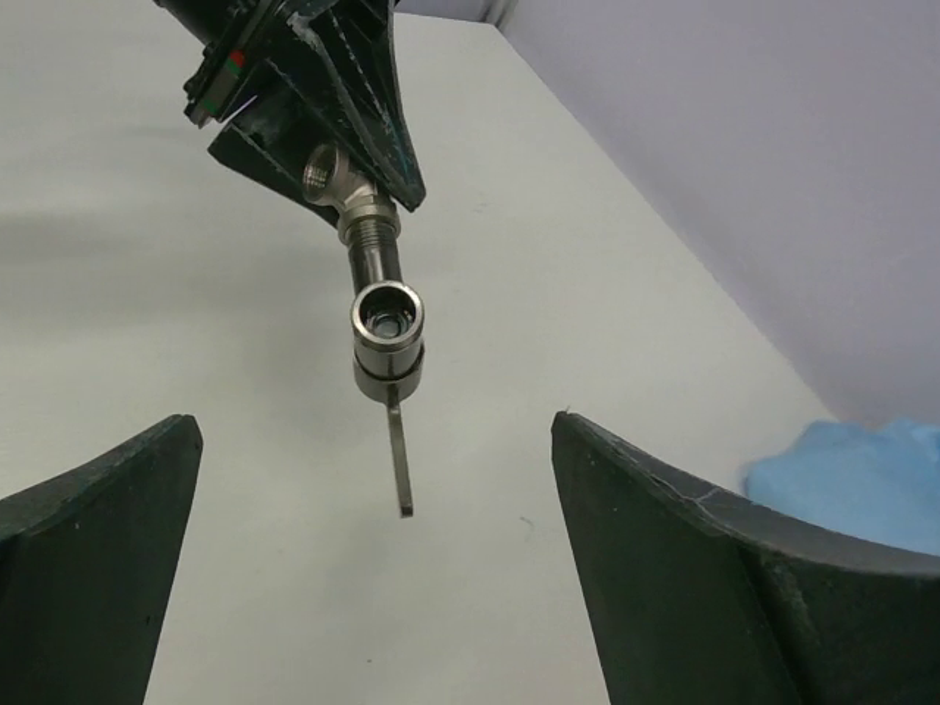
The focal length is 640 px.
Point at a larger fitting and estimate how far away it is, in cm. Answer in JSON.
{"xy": [389, 348], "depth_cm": 23.1}
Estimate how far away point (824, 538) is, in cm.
7.8
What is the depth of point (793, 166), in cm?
60.2
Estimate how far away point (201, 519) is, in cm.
32.7
